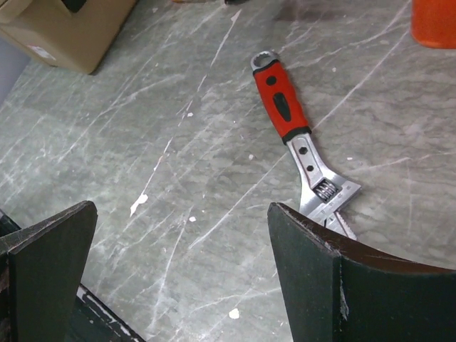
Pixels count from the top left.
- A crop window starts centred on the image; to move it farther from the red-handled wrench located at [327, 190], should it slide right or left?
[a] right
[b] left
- b
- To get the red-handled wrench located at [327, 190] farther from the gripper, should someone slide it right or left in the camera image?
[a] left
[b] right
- b
